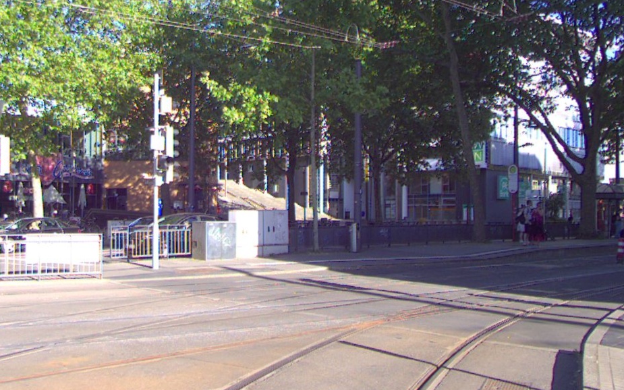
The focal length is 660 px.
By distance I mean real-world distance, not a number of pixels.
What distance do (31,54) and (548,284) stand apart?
2233cm

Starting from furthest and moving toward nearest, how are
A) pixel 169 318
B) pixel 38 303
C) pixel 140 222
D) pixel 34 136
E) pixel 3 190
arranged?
pixel 3 190 > pixel 34 136 > pixel 140 222 > pixel 38 303 > pixel 169 318

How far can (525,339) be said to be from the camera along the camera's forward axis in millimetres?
8031

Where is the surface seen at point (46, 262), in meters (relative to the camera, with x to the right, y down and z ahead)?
(-6.56, 1.60, 15.59)

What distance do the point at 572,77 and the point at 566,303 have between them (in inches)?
1164

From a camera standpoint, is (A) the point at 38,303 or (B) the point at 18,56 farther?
(B) the point at 18,56

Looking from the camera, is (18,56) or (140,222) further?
(18,56)

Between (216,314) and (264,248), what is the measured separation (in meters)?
11.8

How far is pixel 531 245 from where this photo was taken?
26.7 meters

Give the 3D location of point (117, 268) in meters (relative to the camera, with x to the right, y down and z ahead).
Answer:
(-4.44, 1.63, 14.71)

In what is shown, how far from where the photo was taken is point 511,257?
2180 centimetres

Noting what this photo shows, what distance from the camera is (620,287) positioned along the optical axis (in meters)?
13.9

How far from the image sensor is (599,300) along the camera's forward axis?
38.2 ft

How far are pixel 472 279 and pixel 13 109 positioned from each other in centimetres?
2755

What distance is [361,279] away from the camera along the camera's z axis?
14132 mm

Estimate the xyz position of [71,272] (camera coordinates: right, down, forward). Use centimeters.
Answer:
(-522, 162, 1381)

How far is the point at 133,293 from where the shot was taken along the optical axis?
11121 mm

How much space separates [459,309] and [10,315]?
21.1 feet

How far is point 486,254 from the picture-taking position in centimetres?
2306

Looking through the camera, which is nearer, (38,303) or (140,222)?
(38,303)

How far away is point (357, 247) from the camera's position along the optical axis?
75.5 ft

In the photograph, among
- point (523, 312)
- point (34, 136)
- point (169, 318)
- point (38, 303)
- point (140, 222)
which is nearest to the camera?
point (169, 318)

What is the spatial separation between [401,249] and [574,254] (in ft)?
18.8
